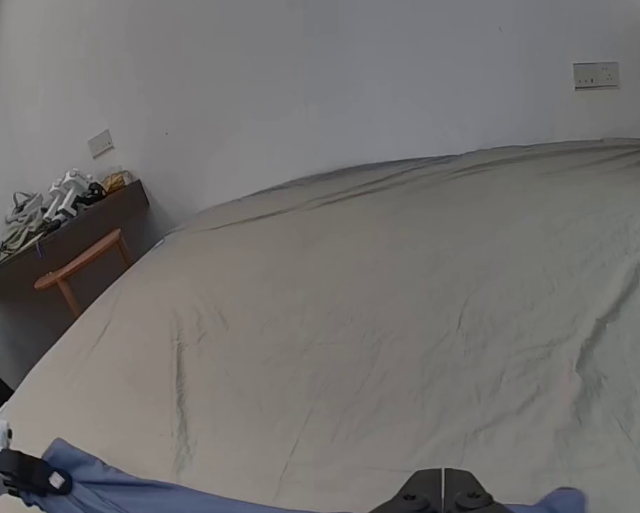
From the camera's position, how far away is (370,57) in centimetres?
133.0

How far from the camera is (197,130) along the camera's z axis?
165.7 centimetres

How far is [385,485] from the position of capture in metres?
0.350

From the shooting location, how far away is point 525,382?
0.395 m

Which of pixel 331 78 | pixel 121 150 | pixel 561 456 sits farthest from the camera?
pixel 121 150

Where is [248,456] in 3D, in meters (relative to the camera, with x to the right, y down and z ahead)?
(-0.100, 0.237, 0.450)

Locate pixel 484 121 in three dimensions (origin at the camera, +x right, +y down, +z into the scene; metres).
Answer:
(0.562, -0.502, 1.304)

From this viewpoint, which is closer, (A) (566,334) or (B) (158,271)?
(A) (566,334)

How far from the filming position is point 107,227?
5.420 feet

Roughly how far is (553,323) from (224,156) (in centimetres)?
150.3

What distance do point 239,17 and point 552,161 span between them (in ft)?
4.143

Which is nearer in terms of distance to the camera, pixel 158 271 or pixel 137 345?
pixel 137 345

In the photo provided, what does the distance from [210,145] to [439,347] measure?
145.6cm

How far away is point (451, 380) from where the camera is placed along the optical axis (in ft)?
1.459

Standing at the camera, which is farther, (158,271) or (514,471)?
(158,271)

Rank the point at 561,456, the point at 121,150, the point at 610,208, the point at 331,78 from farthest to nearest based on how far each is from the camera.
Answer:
the point at 121,150 > the point at 331,78 > the point at 610,208 > the point at 561,456

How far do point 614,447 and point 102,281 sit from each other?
176.4 centimetres

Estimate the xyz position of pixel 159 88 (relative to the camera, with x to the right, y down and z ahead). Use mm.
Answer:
(-740, -729, 1617)

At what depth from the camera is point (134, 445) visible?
1.772 feet

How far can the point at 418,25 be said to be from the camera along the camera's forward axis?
1.231m

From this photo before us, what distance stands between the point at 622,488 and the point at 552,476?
0.069 meters

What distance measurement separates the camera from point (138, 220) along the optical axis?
186.8 centimetres

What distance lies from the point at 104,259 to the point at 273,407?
1368 millimetres
